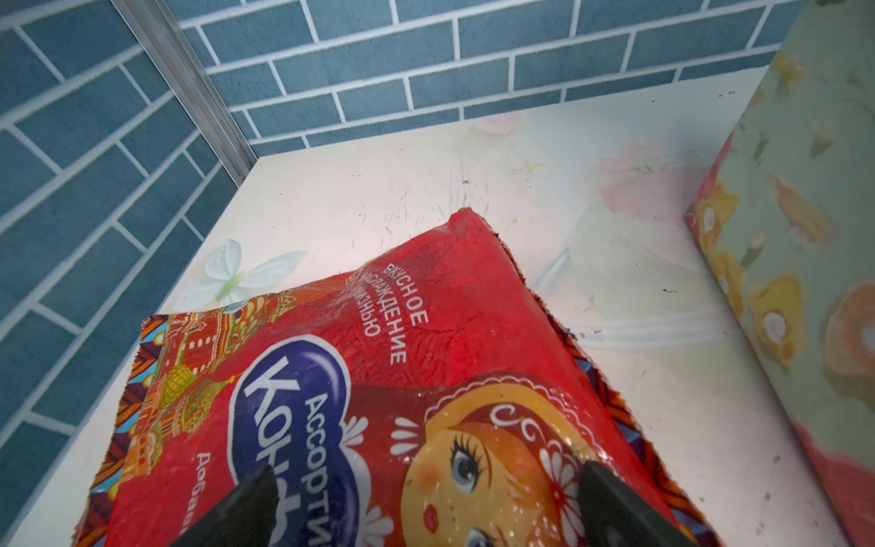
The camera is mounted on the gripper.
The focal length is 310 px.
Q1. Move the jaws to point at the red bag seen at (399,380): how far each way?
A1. Correction is 1.0 cm to the left and 1.5 cm up.

